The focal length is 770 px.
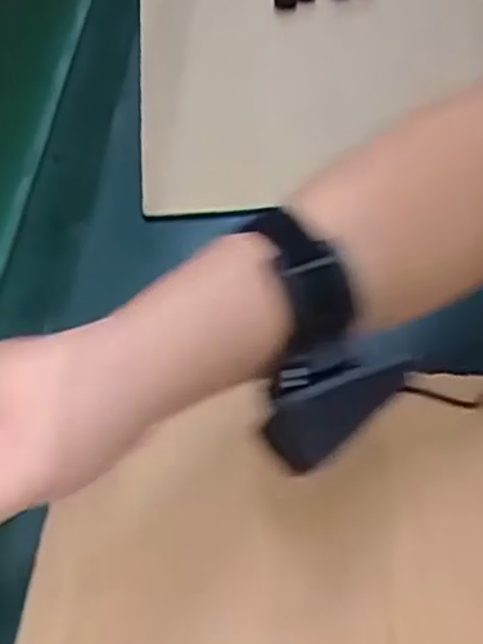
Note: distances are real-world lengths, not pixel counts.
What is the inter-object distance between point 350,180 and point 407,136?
0.037 metres

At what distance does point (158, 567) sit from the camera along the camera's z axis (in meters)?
0.365

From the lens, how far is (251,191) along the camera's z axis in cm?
80.9

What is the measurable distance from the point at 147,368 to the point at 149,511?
0.126 metres

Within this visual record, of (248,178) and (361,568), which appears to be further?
(248,178)

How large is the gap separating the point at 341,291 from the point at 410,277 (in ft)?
0.141

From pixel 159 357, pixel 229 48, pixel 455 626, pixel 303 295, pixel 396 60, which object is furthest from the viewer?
pixel 396 60

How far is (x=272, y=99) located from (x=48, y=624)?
529 mm

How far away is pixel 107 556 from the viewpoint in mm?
361

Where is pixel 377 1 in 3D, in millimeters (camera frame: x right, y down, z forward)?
(115, -276, 677)

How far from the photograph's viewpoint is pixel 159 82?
0.660m

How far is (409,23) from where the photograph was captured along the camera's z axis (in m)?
0.712

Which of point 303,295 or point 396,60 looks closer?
point 303,295

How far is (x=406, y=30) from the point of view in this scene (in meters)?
0.718

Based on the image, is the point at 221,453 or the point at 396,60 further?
the point at 396,60

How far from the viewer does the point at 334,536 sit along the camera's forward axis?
374mm

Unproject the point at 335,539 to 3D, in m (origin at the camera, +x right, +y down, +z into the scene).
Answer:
(0.044, 0.104, 0.374)

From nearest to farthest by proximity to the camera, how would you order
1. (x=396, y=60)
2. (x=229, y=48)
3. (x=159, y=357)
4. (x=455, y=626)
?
(x=159, y=357) < (x=455, y=626) < (x=229, y=48) < (x=396, y=60)

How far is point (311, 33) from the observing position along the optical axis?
678mm

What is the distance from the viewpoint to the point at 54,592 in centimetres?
35.3

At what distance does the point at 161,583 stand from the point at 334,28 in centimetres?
51.0

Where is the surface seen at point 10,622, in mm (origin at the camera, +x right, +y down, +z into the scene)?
(-110, 143, 355)

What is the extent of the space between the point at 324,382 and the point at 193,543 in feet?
0.379
